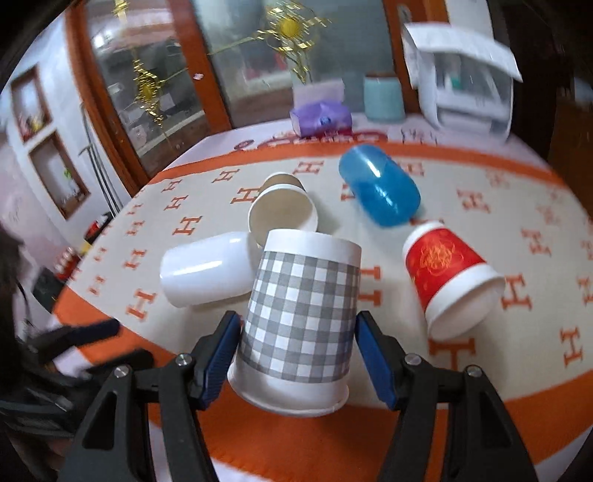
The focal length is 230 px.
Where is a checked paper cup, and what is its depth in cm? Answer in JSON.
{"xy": [291, 365], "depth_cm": 9.0}
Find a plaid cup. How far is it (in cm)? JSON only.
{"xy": [301, 315], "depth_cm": 9.5}
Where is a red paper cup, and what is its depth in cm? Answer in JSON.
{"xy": [460, 288], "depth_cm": 11.1}
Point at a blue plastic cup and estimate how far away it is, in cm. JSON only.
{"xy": [386, 191], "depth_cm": 21.7}
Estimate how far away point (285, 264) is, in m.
0.103
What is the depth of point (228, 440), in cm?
12.7
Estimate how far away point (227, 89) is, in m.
0.630
